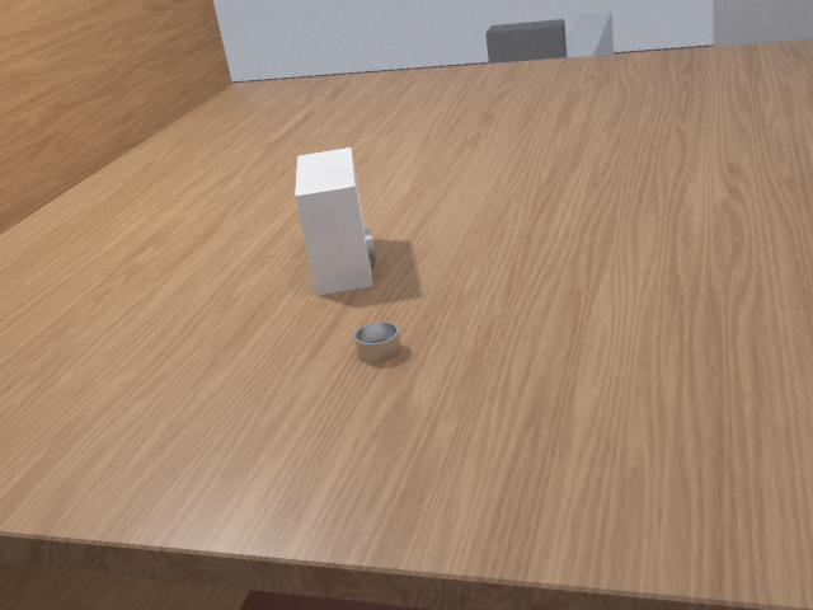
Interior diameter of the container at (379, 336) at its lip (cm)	3.4 centimetres
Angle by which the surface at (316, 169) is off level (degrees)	0 deg
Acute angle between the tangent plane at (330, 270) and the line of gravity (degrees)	0 deg
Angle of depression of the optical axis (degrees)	27 deg
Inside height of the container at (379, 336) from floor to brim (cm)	1.6 centimetres
